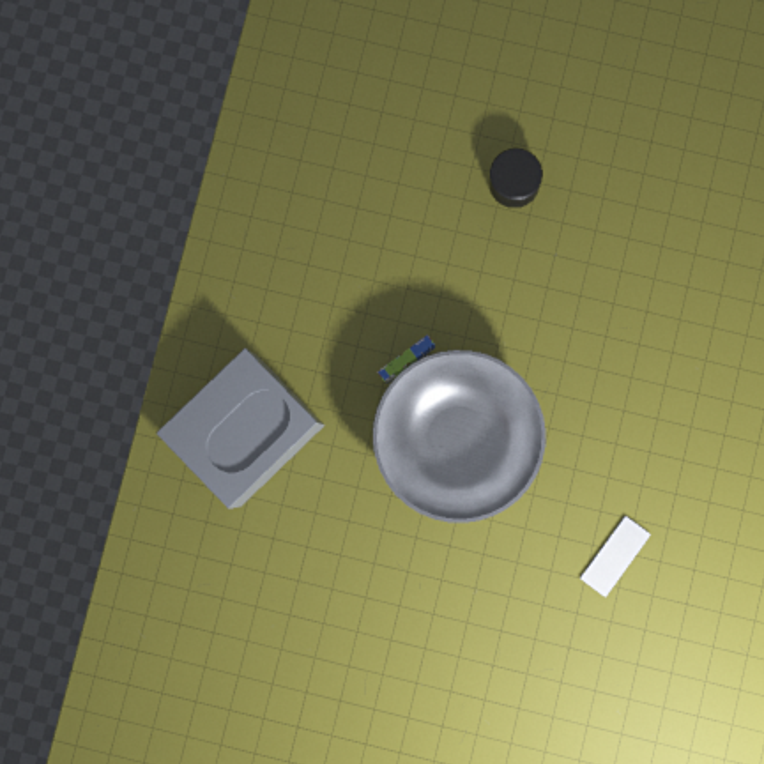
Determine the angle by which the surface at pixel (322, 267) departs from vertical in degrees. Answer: 90°
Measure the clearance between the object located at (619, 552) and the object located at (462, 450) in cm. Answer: 9.1 centimetres
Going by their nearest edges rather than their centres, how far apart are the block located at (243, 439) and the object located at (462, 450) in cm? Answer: 4.7 centimetres
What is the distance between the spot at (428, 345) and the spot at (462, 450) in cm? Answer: 9.1 centimetres
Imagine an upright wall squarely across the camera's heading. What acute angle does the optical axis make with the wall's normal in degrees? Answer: 82°
